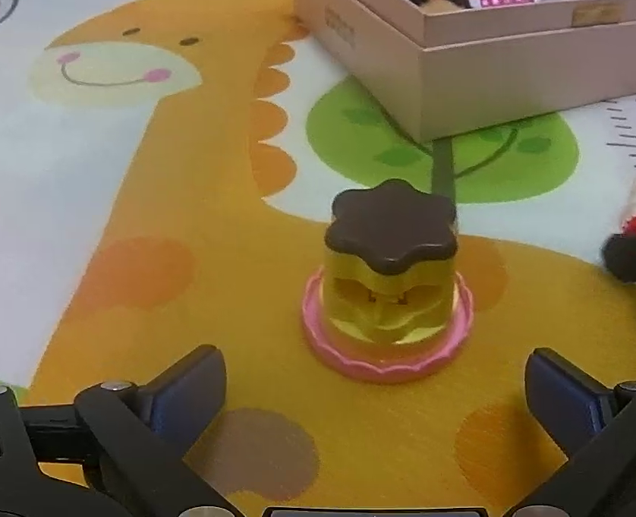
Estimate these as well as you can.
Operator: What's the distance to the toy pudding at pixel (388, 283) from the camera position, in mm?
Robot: The camera sees the toy pudding at pixel (388, 283) at a depth of 150 mm.
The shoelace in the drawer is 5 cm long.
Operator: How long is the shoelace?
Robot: 5 cm.
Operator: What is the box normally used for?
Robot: It is normally used for storing things.
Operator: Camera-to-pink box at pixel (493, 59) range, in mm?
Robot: The z-distance from the camera to the pink box at pixel (493, 59) is 247 mm.
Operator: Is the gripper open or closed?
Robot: The gripper is open.
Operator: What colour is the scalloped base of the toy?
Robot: Pink.
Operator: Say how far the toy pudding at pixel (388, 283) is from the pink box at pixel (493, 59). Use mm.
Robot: Taking depth into account, the toy pudding at pixel (388, 283) and the pink box at pixel (493, 59) are 153 mm apart.
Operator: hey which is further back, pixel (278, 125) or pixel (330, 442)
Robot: Looking at pixel (278, 125) and pixel (330, 442), the one further back is pixel (278, 125).
